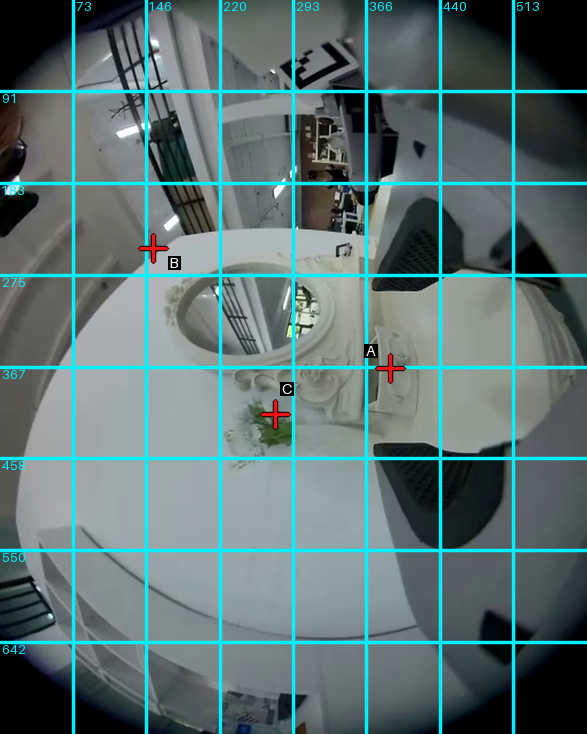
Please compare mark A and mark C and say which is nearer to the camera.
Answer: It's mark A.
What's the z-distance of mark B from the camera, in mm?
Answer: I'd estimate 3166 mm.
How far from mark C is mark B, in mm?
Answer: Roughly 5404 mm.
